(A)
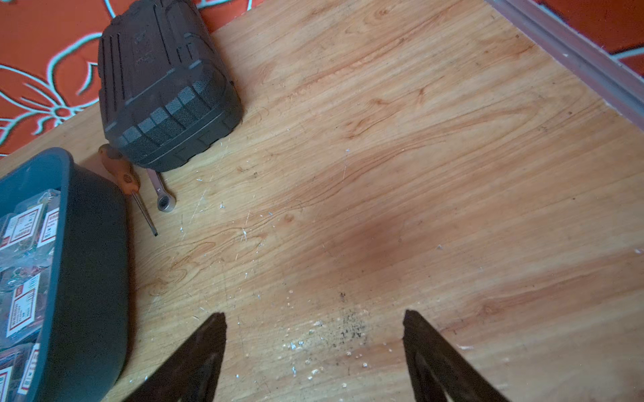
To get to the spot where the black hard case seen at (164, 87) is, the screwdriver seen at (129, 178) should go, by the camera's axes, 0.082 m right, 0.081 m up and 0.057 m back.
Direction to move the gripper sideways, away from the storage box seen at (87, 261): right.
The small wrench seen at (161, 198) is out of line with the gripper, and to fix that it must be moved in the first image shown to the right.
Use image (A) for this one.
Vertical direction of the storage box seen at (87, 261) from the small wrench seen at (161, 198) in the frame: down
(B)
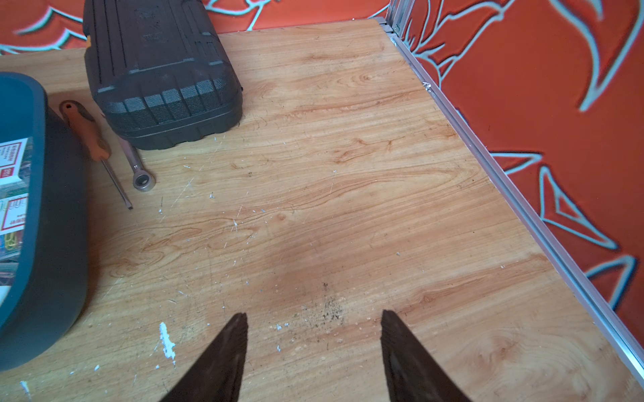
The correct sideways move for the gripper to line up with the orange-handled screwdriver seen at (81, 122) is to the left.
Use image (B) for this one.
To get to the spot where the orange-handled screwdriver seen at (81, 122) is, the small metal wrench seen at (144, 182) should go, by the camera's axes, 0.078 m left, 0.064 m up and 0.007 m forward.
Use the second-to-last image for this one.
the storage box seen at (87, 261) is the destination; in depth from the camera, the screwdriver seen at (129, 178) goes closer
